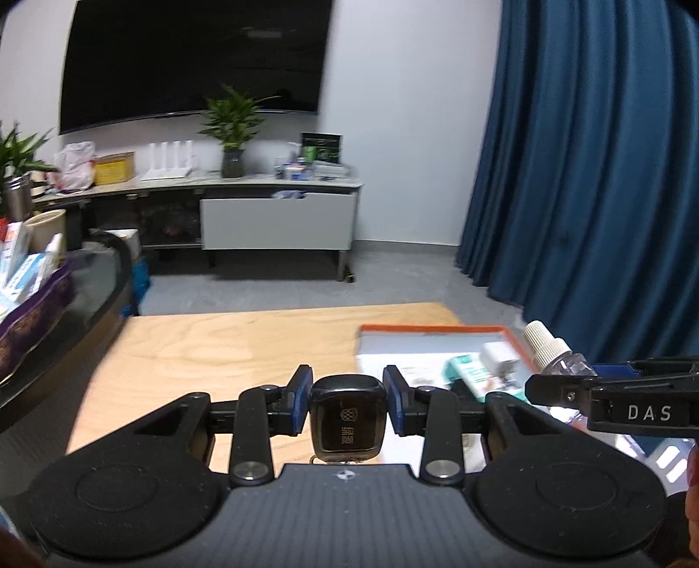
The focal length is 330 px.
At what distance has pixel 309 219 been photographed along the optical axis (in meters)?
1.264

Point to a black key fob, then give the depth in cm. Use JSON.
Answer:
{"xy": [347, 419], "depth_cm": 12.6}

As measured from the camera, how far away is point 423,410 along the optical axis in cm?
10.0

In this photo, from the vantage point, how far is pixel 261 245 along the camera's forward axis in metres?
1.278

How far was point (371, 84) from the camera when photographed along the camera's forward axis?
4.516 feet

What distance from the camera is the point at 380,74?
1.351 metres

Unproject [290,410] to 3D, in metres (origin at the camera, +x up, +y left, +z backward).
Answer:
(-0.037, 0.019, -0.102)

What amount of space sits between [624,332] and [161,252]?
207.3 cm

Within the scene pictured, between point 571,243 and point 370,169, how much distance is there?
1.065 metres

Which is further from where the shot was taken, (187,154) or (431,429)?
(187,154)

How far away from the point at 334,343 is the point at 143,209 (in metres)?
1.194

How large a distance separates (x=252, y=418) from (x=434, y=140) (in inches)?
71.46

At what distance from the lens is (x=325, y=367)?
1.401 ft

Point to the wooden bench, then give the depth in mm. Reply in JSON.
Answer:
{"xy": [209, 350], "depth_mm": 425}

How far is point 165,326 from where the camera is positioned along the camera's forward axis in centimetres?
45.3

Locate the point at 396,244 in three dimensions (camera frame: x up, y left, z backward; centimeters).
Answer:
(32.3, -28.2, -190.4)

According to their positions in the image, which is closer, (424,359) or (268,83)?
(424,359)

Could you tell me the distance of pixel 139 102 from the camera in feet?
3.647
